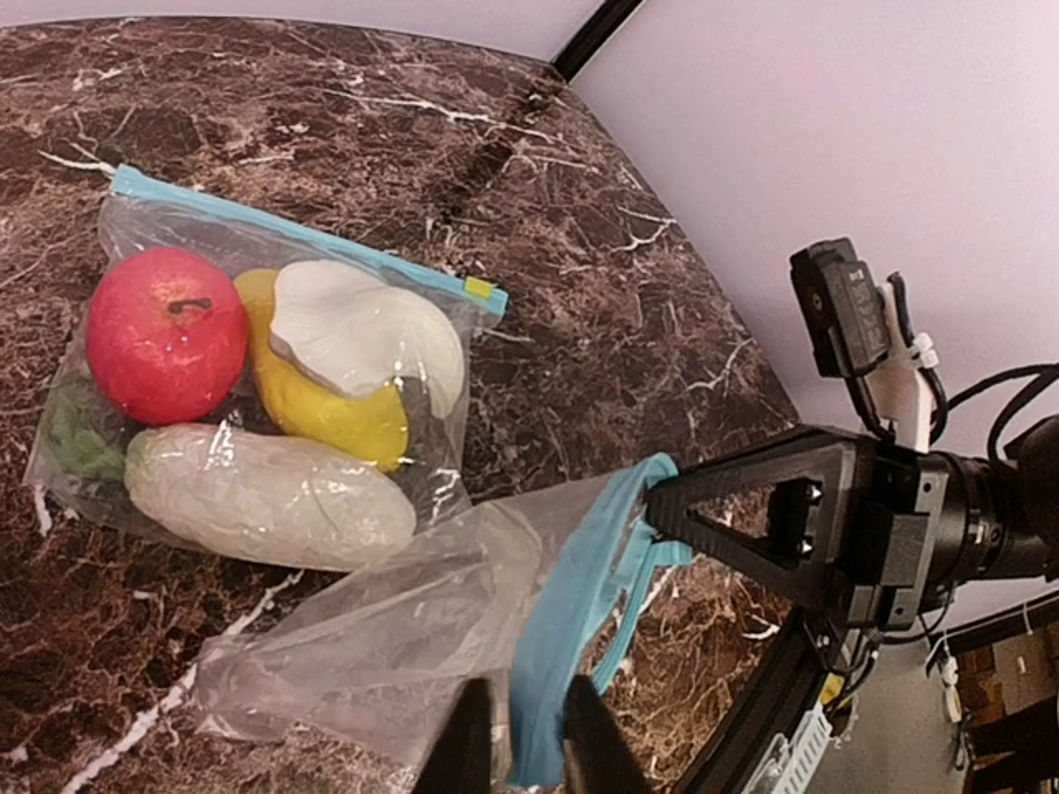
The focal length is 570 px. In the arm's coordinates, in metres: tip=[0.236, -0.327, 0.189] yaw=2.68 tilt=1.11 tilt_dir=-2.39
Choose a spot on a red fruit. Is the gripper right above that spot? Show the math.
Red fruit: pixel (167, 318)
Going straight down, the gripper lands at: (528, 700)
Offset right in the image ≈ -0.093 m
Offset up in the image ≈ 0.129 m
Image right, in the arm's axes = (cos(yaw), sin(yaw)) = (cos(2.68), sin(2.68)) = (-0.895, 0.445)
Image up, in the arm's axes = (-sin(yaw), cos(yaw)) = (-0.445, -0.895)
Move = offset right * image right + offset up * image up = -0.093 * (-0.895, 0.445) + 0.129 * (-0.445, -0.895) = (0.026, -0.157) m
Target = tip + move = (0.236, -0.327) + (0.026, -0.157) = (0.262, -0.484) m
Distance to move = sqrt(0.026^2 + (-0.157)^2) = 0.159 m
Lined up (within 0.02 m)? 0.159 >= 0.02, so no
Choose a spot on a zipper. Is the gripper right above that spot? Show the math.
Zipper: pixel (129, 182)
Going straight down, the gripper lands at: (528, 700)
Offset right in the image ≈ -0.150 m
Offset up in the image ≈ 0.217 m
Image right, in the arm's axes = (cos(yaw), sin(yaw)) = (cos(2.68), sin(2.68)) = (-0.895, 0.445)
Image up, in the arm's axes = (-sin(yaw), cos(yaw)) = (-0.445, -0.895)
Move = offset right * image right + offset up * image up = -0.150 * (-0.895, 0.445) + 0.217 * (-0.445, -0.895) = (0.038, -0.261) m
Target = tip + move = (0.236, -0.327) + (0.038, -0.261) = (0.274, -0.588) m
Distance to move = sqrt(0.038^2 + (-0.261)^2) = 0.264 m
Lined up (within 0.02 m)? 0.264 >= 0.02, so no
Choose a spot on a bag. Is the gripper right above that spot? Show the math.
Bag: pixel (255, 404)
Going straight down, the gripper lands at: (528, 700)
Offset right in the image ≈ -0.044 m
Offset up in the image ≈ 0.138 m
Image right, in the arm's axes = (cos(yaw), sin(yaw)) = (cos(2.68), sin(2.68)) = (-0.895, 0.445)
Image up, in the arm's axes = (-sin(yaw), cos(yaw)) = (-0.445, -0.895)
Move = offset right * image right + offset up * image up = -0.044 * (-0.895, 0.445) + 0.138 * (-0.445, -0.895) = (-0.022, -0.143) m
Target = tip + move = (0.236, -0.327) + (-0.022, -0.143) = (0.214, -0.470) m
Distance to move = sqrt((-0.022)^2 + (-0.143)^2) = 0.145 m
Lined up (within 0.02 m)? 0.145 >= 0.02, so no
